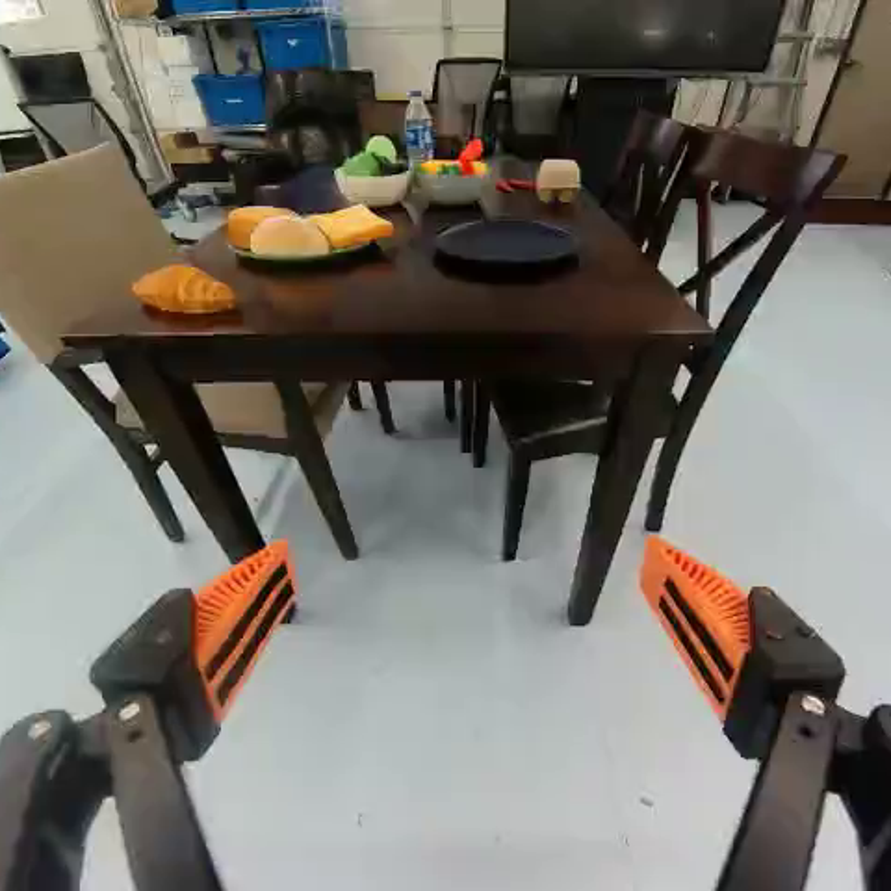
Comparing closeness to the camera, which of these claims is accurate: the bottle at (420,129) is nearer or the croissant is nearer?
the croissant is nearer
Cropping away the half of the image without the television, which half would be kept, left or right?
right
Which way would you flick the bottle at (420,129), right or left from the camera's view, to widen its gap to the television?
left
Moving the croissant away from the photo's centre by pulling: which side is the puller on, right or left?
left
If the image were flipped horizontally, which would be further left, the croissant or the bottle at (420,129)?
the bottle
